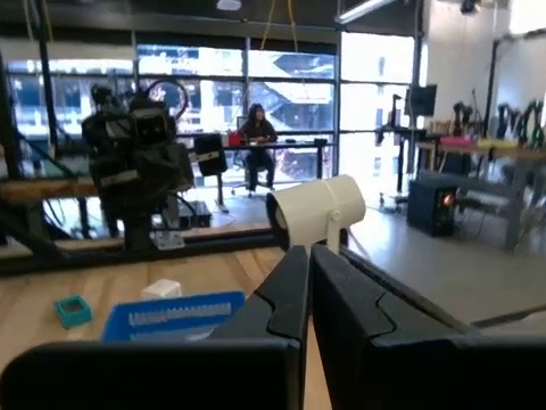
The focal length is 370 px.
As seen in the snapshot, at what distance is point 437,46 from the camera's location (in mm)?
4291

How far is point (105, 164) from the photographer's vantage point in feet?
1.646

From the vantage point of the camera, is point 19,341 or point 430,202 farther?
point 430,202

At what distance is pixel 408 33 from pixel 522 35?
1267 mm

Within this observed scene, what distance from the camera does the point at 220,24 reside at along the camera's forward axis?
403.5 cm

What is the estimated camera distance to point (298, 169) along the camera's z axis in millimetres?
4520

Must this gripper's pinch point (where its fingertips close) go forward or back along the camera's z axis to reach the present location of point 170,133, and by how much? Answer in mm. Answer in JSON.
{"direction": "forward", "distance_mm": 439}

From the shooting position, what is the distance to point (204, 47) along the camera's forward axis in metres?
4.043

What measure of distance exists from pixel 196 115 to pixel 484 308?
331.8 cm

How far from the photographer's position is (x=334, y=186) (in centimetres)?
63.7

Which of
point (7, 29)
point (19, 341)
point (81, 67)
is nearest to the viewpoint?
point (19, 341)

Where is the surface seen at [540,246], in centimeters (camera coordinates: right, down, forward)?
(225.6, 35.0, 306.0)

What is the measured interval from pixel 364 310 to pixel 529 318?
246.6 cm

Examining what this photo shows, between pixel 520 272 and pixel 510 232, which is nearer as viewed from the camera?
pixel 520 272

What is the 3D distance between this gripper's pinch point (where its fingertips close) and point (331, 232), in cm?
51.4

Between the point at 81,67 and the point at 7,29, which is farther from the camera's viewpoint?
the point at 81,67

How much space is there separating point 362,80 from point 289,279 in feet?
15.886

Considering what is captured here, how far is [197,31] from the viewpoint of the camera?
3.987 meters

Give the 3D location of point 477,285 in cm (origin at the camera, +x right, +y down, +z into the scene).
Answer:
(134.3, 52.7, 240.8)

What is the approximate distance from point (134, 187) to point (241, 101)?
12.825 feet

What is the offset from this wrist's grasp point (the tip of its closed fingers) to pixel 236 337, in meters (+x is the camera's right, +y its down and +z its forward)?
(-0.018, 0.003, -0.050)

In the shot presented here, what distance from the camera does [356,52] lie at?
14.622 feet

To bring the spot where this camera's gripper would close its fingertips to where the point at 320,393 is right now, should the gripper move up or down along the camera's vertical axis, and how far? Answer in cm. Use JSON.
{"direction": "down", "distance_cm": 17.1}

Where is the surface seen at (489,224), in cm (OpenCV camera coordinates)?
(203.6, 18.7, 343.2)

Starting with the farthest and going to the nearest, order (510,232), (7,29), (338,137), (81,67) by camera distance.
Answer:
1. (338,137)
2. (81,67)
3. (7,29)
4. (510,232)

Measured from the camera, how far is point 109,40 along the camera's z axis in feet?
12.265

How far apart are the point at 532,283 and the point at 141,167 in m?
2.754
